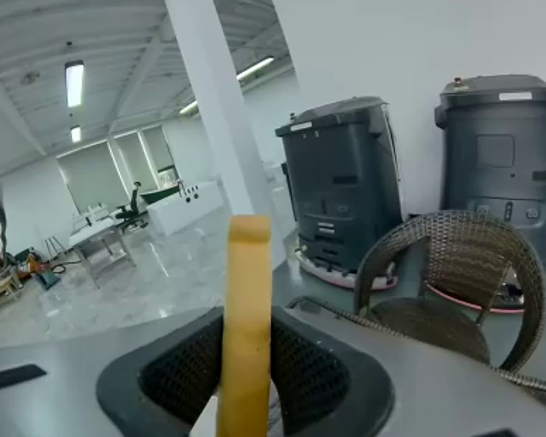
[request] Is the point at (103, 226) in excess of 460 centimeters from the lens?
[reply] No
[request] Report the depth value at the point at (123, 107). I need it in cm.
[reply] About 317.3 centimeters
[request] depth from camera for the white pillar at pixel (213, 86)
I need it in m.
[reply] About 1.084 meters
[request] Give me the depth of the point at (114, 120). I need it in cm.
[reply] About 364.0 centimeters
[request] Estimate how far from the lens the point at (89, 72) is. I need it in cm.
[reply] About 176.7 centimeters
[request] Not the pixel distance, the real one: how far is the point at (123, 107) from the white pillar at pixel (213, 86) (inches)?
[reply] About 138.7 inches
